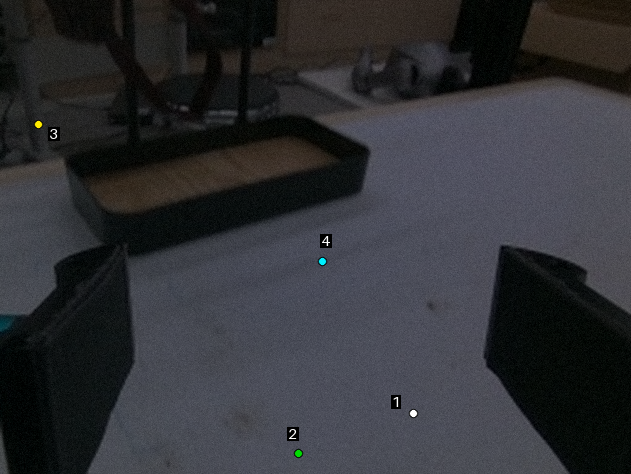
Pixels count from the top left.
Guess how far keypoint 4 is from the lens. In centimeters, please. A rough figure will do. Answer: 32 cm.
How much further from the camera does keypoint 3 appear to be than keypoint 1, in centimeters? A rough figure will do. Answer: 146 cm.
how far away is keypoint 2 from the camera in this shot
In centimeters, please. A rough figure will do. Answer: 21 cm.
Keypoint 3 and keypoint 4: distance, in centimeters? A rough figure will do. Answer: 170 cm.
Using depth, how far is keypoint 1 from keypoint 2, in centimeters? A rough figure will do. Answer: 5 cm.
